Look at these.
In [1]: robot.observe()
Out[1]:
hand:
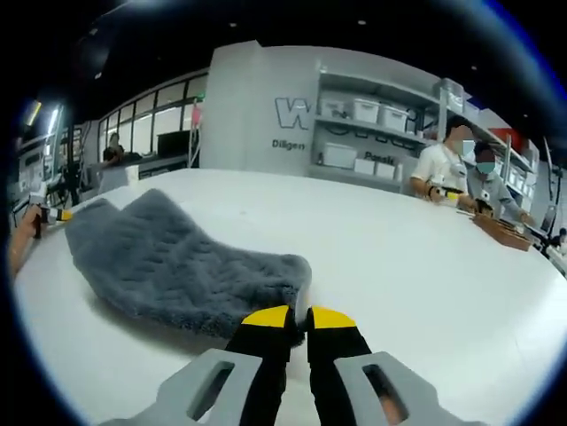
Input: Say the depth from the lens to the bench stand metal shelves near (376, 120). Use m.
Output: 1.675 m.
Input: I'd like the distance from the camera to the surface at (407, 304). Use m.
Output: 0.181 m.
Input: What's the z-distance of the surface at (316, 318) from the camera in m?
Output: 0.093 m.
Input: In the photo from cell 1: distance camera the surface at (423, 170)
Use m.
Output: 0.966 m.
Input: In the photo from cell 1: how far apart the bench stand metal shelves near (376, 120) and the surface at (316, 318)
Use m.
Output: 2.142 m.
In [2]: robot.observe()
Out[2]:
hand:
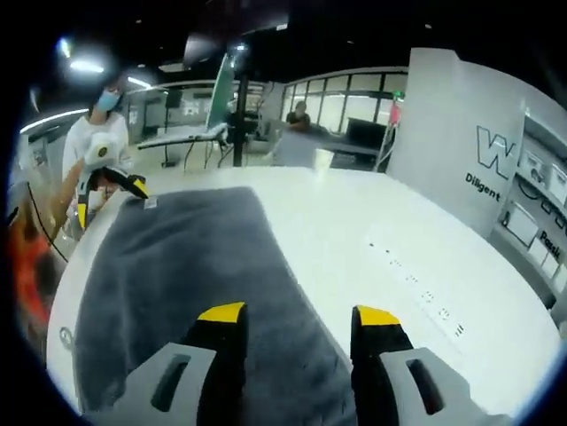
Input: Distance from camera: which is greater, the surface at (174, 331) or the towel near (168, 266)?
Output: The towel near (168, 266).
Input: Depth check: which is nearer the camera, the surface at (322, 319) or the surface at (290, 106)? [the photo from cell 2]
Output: The surface at (322, 319).
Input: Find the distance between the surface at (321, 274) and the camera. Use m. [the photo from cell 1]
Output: 0.233 m.
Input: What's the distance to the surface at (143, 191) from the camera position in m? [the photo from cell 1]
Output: 0.514 m.
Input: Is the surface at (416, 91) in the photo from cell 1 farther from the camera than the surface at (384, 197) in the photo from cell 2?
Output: Yes.
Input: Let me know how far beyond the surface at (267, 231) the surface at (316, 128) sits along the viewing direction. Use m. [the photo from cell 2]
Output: 2.186 m.
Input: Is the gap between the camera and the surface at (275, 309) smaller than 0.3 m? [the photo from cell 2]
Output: Yes.
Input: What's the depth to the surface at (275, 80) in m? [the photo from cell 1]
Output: 2.136 m.
